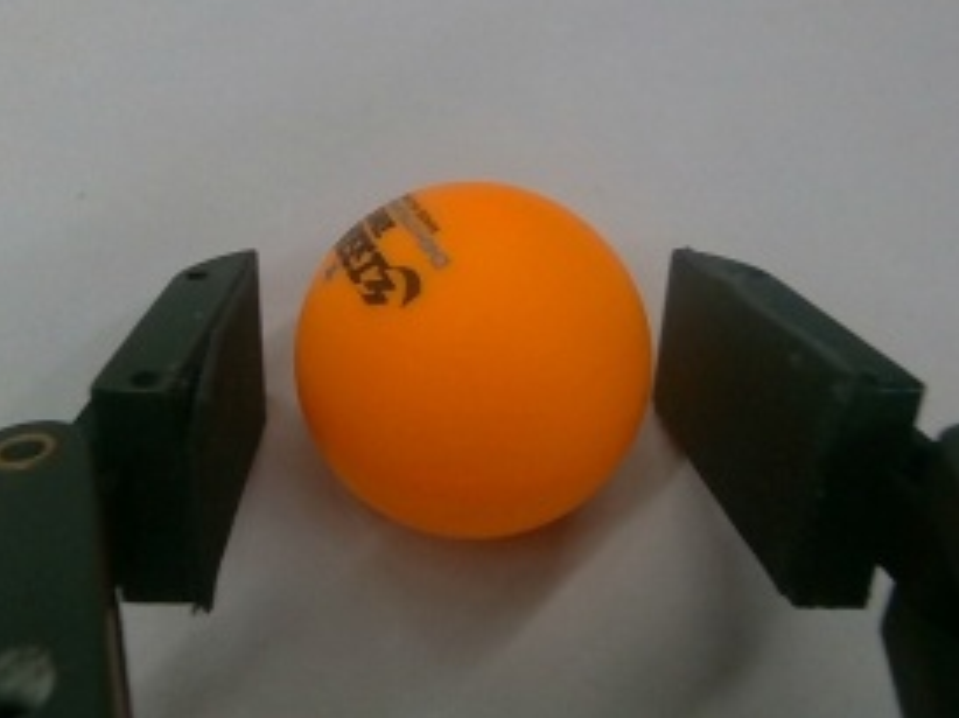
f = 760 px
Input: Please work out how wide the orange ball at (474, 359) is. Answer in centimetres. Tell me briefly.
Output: A grasp on the orange ball at (474, 359) requires a jaw opening of about 3.6 centimetres.
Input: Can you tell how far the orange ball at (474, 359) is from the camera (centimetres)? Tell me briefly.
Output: From the viewpoint of this photo, the orange ball at (474, 359) is 7.2 centimetres away.
